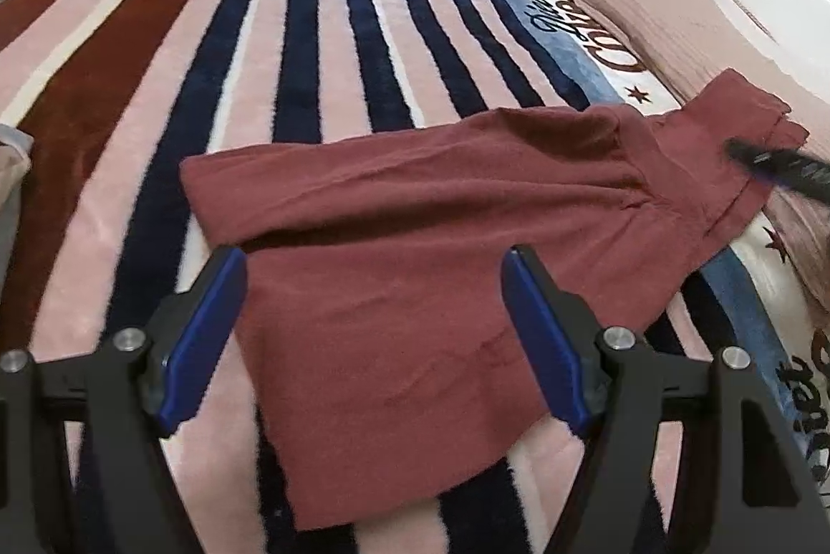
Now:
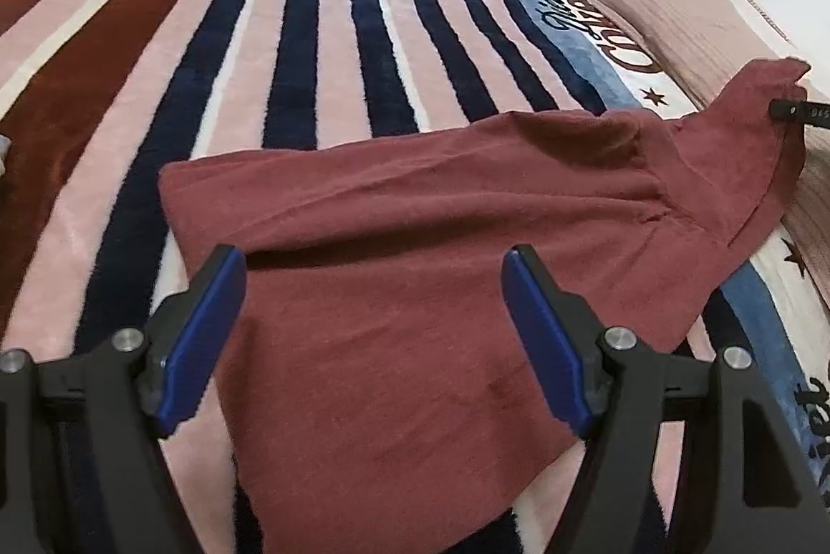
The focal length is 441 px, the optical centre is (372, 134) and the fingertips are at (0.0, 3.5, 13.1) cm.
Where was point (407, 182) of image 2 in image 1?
[405, 170]
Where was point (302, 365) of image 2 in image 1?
[315, 328]
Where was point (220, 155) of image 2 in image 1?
[234, 149]
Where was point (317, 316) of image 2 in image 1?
[327, 286]
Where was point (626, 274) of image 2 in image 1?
[604, 254]
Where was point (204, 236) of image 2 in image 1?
[224, 222]
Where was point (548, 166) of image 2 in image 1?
[533, 157]
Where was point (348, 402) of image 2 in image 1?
[357, 358]
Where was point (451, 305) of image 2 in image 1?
[446, 277]
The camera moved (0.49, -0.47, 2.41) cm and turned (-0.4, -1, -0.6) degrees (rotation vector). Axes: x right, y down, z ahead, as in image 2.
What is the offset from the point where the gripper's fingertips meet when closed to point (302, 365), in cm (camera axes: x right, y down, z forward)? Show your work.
Same point in image 1: (315, 328)
Lens distortion: too large to triangulate
Estimated depth ~ 14.2 cm
Right of the camera ~ -2.5 cm
Down from the camera ~ 8.3 cm
From the fingertips = (right, down, depth) - fingertips = (-2.5, 8.3, 14.2) - (0.0, 3.5, 13.1) = (-2.5, 4.8, 1.1) cm
Is that point where the fingertips would close? no
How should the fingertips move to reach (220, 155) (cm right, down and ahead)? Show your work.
Same point in image 1: (234, 149)
Lens distortion: too large to triangulate
Estimated depth ~ 22.1 cm
Right of the camera ~ -8.0 cm
Down from the camera ~ 1.1 cm
From the fingertips = (right, down, depth) - fingertips = (-8.0, 1.1, 22.1) - (0.0, 3.5, 13.1) = (-8.0, -2.4, 9.0) cm
Is that point where the fingertips would close? no
